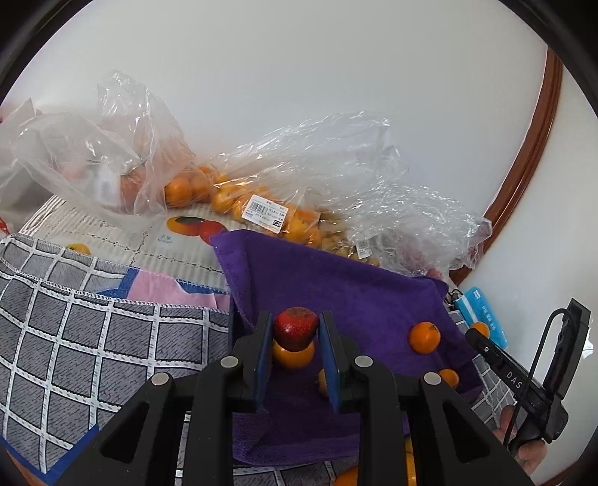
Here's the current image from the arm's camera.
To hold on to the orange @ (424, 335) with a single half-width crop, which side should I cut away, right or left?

left

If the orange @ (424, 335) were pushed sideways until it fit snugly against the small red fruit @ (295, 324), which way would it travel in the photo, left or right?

left

